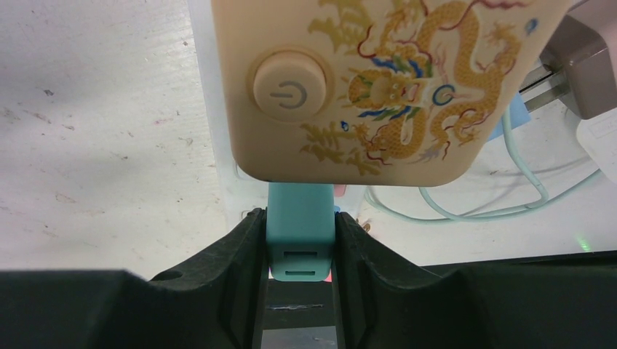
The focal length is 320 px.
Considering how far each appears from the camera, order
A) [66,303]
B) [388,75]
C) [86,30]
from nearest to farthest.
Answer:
1. [66,303]
2. [388,75]
3. [86,30]

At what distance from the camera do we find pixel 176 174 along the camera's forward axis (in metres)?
0.20

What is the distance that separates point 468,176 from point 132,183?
22.0 centimetres

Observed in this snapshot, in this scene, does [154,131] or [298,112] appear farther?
[154,131]

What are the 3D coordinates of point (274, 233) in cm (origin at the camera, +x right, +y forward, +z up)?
(-1.2, 12.0, -2.3)

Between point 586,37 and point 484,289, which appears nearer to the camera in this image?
point 484,289

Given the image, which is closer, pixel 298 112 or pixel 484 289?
pixel 484 289

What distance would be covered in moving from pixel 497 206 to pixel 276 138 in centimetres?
21.2

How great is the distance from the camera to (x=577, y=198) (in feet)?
0.70

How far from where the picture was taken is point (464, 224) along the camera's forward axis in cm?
23.8

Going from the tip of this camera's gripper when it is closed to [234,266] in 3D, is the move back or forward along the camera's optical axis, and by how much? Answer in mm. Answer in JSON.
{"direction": "back", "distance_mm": 69}

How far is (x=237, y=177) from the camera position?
203 mm

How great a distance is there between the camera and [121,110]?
167 millimetres

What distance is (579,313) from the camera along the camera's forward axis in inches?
1.21

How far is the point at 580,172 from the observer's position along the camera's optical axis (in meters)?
0.20

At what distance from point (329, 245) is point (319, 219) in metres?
0.01

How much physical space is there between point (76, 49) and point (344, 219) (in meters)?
0.14

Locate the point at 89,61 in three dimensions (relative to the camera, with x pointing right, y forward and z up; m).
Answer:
(-0.101, 0.146, 0.053)

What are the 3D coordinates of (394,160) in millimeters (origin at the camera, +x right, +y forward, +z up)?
(20, 70, 3)

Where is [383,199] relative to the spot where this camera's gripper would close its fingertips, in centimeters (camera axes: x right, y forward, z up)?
(5.6, 6.9, 0.1)

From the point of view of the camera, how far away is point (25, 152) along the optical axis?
0.621 ft

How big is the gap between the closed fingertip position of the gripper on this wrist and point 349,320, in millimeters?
61

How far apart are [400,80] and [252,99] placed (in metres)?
0.03

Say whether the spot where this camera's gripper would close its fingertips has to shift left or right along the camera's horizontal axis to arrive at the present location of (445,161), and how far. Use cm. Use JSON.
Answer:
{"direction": "right", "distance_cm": 3.4}

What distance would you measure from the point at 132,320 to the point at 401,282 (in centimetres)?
4.7

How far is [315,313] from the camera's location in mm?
366

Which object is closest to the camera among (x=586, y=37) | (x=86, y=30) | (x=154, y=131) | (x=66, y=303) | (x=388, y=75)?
(x=66, y=303)
